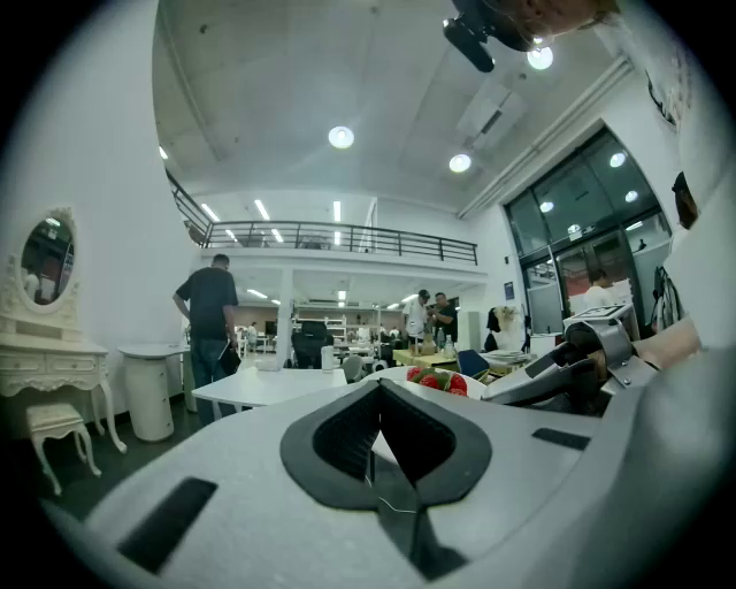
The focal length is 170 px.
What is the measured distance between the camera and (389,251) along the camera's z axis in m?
4.55

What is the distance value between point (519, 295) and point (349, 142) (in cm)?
535.9

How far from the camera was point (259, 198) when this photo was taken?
4996mm

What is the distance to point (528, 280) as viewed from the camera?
3.81 metres

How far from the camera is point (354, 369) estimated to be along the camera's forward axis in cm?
169.7

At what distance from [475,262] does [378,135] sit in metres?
4.65

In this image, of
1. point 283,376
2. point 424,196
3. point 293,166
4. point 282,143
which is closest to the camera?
point 283,376

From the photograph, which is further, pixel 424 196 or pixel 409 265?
pixel 424 196

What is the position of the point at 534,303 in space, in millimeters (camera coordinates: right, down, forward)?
(4150, 214, 3564)

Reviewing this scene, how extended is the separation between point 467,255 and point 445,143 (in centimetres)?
337.3

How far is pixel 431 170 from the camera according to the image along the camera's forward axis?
4567mm

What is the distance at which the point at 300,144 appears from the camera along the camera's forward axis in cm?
348.3

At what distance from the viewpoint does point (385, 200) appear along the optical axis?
496.2 cm

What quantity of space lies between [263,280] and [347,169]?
3.95 m

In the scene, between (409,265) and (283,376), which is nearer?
(283,376)

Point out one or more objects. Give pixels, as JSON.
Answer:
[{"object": "strawberries", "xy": [434, 382]}]

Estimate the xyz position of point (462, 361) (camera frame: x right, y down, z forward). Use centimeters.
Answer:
(87.1, 65.3, 153.2)

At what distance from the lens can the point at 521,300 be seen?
11.839 ft
